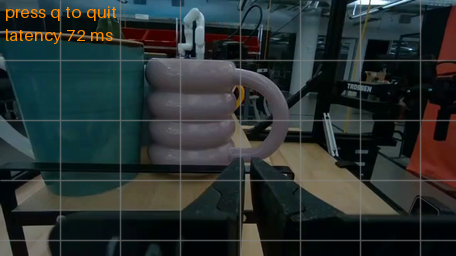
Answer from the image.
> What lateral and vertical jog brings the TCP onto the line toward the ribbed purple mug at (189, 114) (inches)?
1.7 inches left, then 0.1 inches up
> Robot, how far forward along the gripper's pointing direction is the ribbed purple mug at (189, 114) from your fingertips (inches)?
3.4 inches
